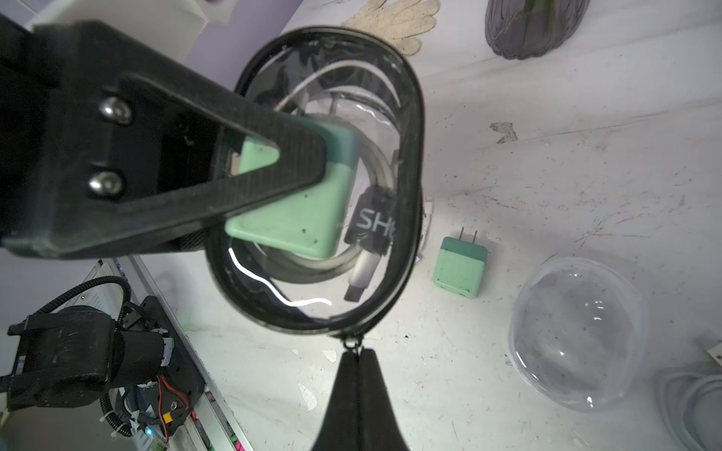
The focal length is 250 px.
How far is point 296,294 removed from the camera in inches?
3.73

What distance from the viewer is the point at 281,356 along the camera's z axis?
0.992ft

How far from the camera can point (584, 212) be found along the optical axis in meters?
0.237

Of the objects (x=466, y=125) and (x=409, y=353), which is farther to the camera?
(x=466, y=125)

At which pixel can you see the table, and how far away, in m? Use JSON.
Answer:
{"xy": [546, 176], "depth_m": 0.260}

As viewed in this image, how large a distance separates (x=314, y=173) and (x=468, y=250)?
20.0cm

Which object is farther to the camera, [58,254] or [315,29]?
[315,29]

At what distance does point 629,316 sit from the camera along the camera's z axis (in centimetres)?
20.2

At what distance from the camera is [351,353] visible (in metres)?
0.090

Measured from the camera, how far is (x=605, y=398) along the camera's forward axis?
192mm

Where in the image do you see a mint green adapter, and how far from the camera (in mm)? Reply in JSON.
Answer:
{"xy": [296, 211], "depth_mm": 89}

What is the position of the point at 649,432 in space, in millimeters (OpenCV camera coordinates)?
(207, 139, 178)

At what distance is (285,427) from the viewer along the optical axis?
0.272 m

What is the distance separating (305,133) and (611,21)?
0.417m

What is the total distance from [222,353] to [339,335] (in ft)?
1.057

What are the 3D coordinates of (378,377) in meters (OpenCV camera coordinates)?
(0.007, 0.045, 0.078)

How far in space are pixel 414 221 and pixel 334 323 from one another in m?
0.043

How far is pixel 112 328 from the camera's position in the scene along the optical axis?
11.86 inches

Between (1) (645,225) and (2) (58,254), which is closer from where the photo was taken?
(2) (58,254)

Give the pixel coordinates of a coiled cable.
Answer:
(308, 273)

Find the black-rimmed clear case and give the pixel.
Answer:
(412, 129)
